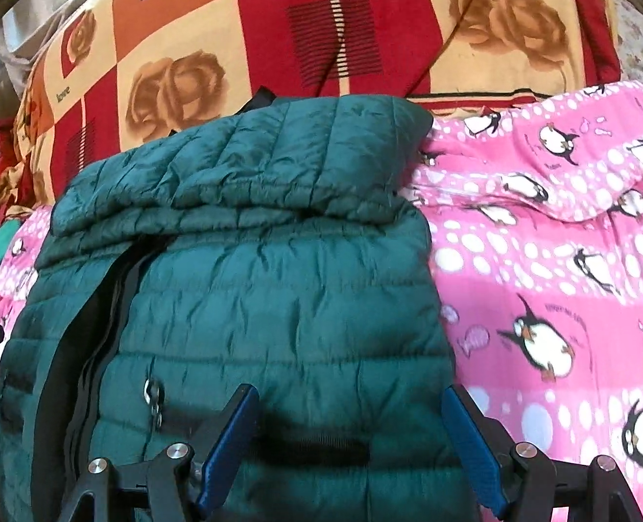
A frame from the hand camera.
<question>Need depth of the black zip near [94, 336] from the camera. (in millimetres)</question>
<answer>171 millimetres</answer>
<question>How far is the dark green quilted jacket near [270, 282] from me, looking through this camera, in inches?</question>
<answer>6.7 inches</answer>
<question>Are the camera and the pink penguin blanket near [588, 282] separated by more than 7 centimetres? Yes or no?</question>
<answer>yes</answer>
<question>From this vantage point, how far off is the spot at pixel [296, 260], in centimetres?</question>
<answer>18.1 centimetres</answer>
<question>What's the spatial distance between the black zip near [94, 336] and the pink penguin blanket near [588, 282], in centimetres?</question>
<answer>37.5 centimetres</answer>
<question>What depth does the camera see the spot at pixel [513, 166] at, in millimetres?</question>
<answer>267 millimetres</answer>
